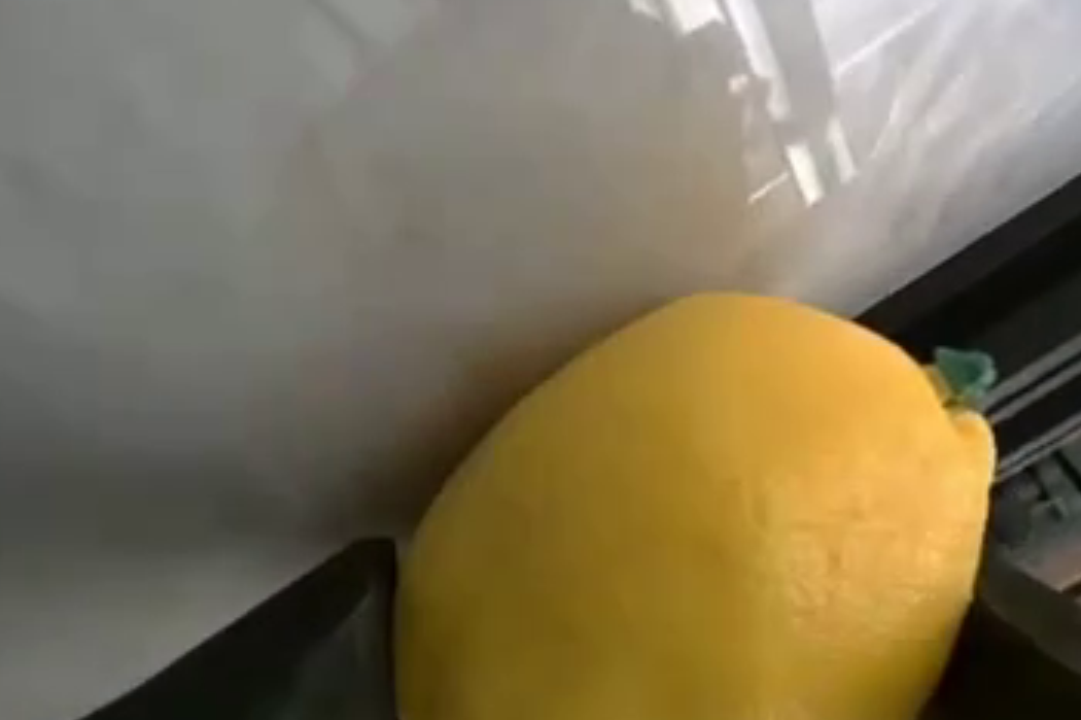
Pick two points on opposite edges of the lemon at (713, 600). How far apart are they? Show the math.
Physical size ≈ 5.0 cm
Edge pixels: (422, 520), (943, 664)
Size in pixels = sqrt((943 - 422)^2 + (664 - 520)^2) = 541 px
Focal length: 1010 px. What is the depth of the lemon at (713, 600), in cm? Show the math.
Depth = focal length * physical size / size in pixels = 1010 * 5.0 / 541 = 9.3 cm
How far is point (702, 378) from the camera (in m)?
0.09
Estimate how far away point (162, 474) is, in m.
0.09
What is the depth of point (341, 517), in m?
0.11
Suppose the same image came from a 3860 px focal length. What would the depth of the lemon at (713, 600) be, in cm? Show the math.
Depth = focal length * physical size / size in pixels = 3860 * 5.0 / 541 = 35.7 cm
